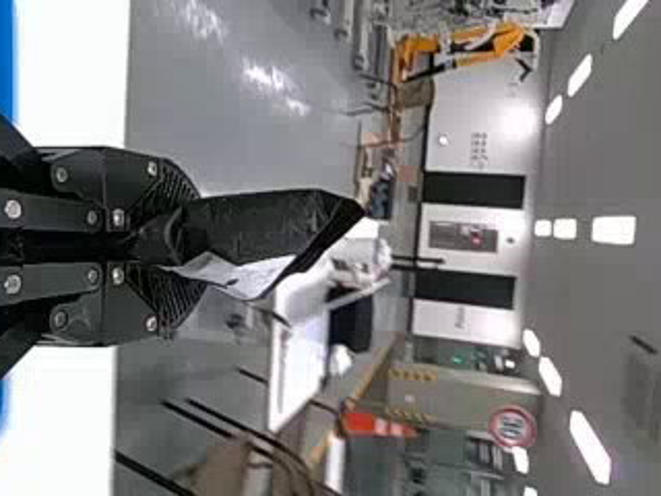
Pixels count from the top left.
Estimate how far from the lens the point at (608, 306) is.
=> ~15.3 feet
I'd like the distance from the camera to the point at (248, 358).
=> ~8.5 feet
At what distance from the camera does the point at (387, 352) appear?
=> ~26.3 feet
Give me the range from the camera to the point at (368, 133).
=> ~16.2 feet
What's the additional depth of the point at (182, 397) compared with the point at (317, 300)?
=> ~1.8 feet
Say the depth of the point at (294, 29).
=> ~9.3 feet
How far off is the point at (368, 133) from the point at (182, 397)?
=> ~12.1 feet
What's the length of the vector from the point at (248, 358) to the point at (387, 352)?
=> ~18.9 feet
